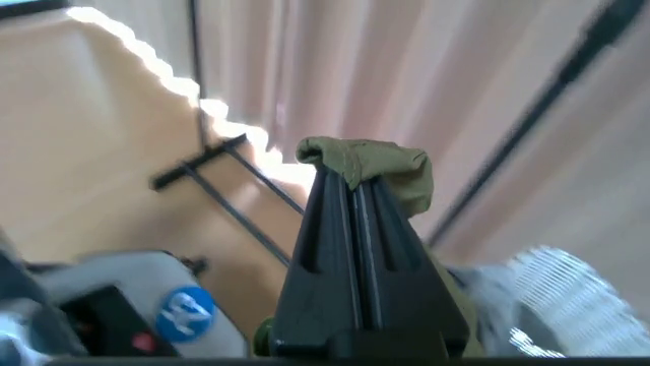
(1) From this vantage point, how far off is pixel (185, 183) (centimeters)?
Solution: 101.7 centimeters
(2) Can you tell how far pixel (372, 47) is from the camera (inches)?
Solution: 27.5 inches
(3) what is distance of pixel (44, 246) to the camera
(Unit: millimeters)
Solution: 848 millimeters
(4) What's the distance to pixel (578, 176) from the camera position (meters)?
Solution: 0.632 meters
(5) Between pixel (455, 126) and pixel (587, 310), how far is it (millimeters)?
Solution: 405 millimeters
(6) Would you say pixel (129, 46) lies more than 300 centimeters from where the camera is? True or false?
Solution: false
